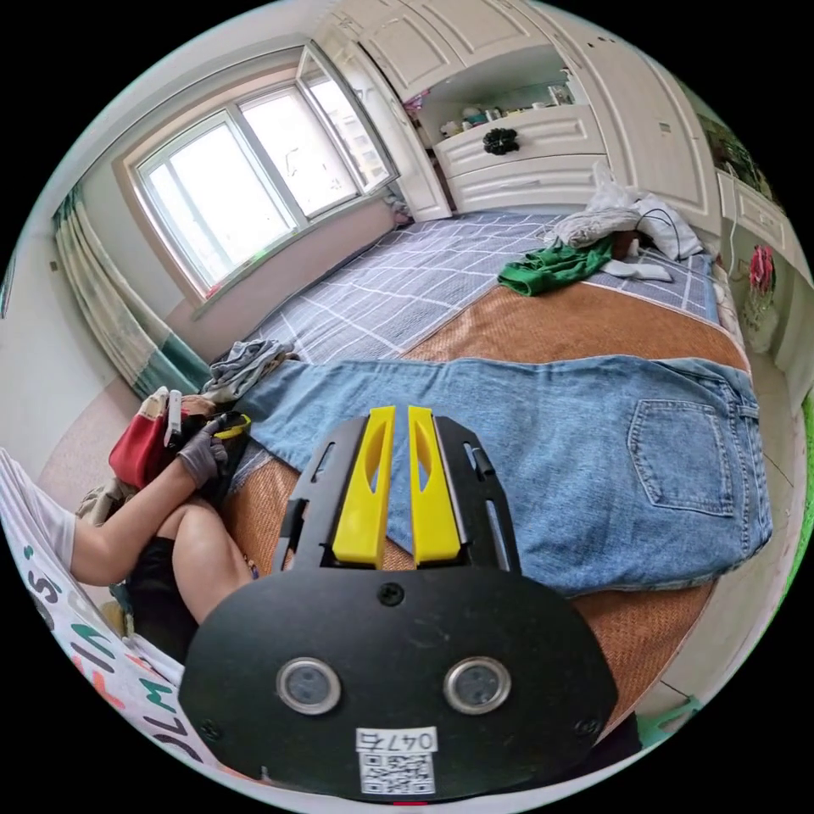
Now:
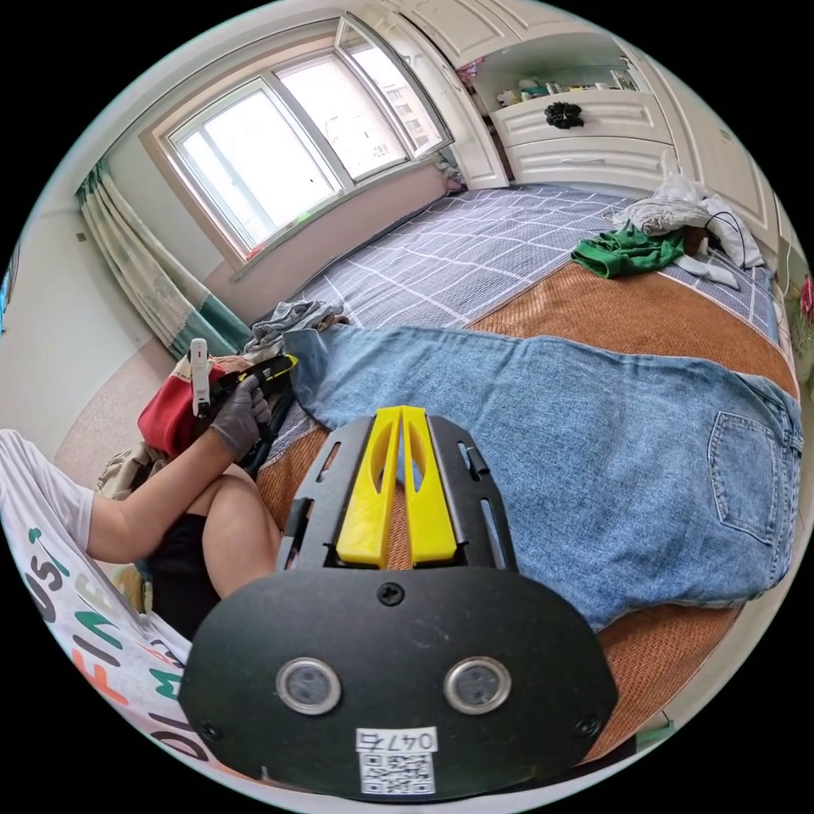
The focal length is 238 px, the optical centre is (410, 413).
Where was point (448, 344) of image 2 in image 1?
[383, 374]
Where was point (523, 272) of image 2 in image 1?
[454, 300]
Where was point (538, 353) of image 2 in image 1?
[456, 374]
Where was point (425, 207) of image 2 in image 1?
[374, 241]
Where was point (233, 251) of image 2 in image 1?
[193, 289]
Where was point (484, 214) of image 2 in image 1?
[427, 246]
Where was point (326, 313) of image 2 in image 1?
[277, 351]
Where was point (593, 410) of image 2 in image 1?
[504, 418]
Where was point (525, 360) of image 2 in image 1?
[446, 382]
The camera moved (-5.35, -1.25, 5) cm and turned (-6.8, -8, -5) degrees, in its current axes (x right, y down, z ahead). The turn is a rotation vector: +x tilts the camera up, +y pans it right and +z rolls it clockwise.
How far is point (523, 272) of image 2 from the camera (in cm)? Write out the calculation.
Match in image 1: (454, 300)
Lens distortion: too large to triangulate
Depth by eye ≈ 51.4 cm
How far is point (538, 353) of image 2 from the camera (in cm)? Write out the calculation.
Match in image 1: (456, 374)
Lens distortion: too large to triangulate
Depth by eye ≈ 34.5 cm
